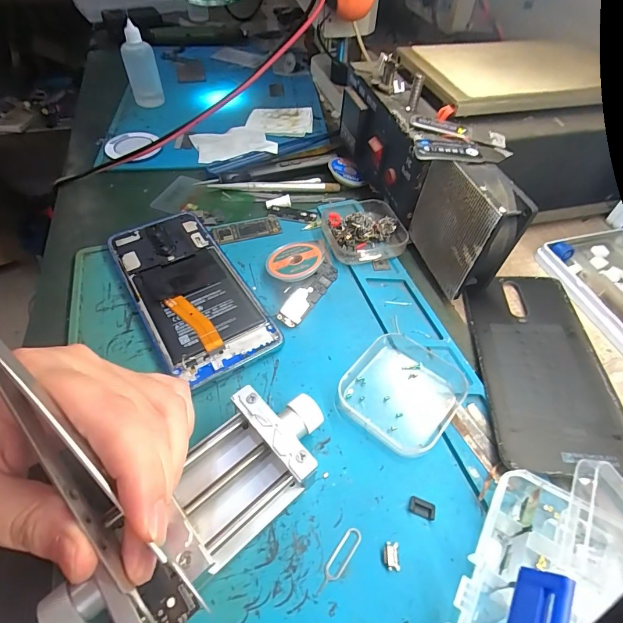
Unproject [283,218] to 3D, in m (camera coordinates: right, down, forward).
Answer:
(-0.025, -0.083, 0.336)

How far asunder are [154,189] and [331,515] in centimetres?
32.5

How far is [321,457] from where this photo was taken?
0.211 meters

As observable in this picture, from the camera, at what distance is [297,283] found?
0.916 ft

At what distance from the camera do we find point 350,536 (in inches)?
7.34

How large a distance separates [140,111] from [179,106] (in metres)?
0.049

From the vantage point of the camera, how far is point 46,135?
0.865 m

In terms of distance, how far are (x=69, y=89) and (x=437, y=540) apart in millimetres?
1172

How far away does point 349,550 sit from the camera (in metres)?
0.183

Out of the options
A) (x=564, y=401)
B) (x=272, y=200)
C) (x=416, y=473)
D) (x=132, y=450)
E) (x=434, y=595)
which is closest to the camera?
(x=132, y=450)

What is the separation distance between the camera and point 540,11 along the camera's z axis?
0.487 metres

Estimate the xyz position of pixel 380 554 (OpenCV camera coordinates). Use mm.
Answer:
(34, 119, 182)

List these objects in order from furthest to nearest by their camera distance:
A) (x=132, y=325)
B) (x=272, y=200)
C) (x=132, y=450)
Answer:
1. (x=272, y=200)
2. (x=132, y=325)
3. (x=132, y=450)

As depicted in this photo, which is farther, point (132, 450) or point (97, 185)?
point (97, 185)

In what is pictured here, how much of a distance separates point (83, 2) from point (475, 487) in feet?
3.069

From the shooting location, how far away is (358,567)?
179mm

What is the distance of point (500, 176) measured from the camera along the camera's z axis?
0.235 meters

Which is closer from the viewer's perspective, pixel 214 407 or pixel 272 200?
pixel 214 407

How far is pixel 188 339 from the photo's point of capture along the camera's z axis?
0.808 ft

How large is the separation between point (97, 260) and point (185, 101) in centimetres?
28.9

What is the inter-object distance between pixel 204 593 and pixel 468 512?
0.134 m

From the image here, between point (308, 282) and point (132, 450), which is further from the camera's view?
point (308, 282)

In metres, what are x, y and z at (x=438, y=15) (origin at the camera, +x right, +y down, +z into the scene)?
(0.203, -0.474, 0.598)
